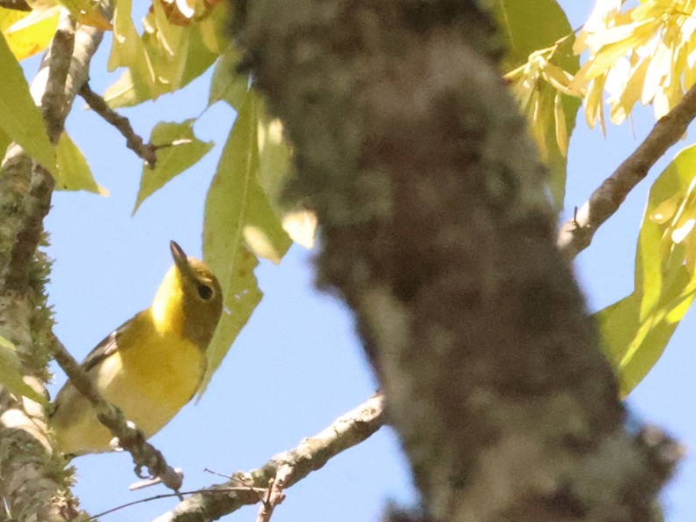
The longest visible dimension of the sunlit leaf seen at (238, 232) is 12.0 cm.
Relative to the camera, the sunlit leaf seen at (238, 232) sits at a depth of 68.8 cm.
